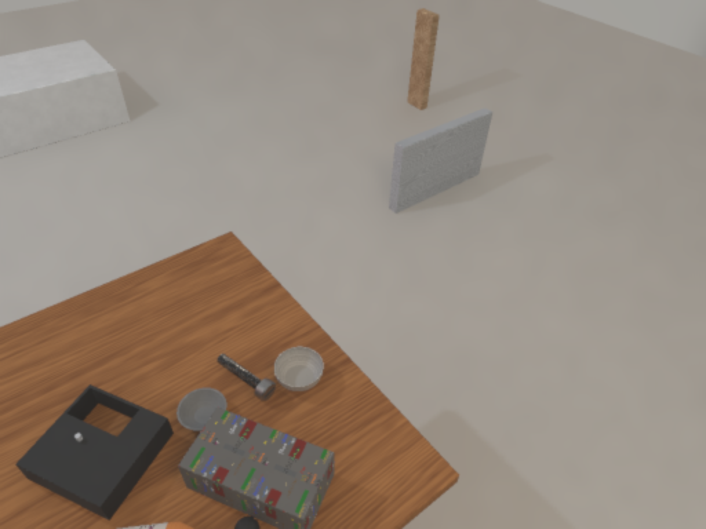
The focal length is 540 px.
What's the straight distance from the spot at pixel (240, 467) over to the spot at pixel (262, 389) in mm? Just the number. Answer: 165
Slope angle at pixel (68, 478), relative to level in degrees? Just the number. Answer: 0
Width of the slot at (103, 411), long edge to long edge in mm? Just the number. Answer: 53
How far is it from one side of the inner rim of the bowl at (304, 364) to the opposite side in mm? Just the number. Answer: 86
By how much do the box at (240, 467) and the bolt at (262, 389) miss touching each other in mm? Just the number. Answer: 67
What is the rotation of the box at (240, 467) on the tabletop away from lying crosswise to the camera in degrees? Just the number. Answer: 22
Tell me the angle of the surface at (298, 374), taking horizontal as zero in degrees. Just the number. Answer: 1
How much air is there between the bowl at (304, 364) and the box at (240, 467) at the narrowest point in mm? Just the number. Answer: 102
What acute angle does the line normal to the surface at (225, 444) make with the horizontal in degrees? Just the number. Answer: 90
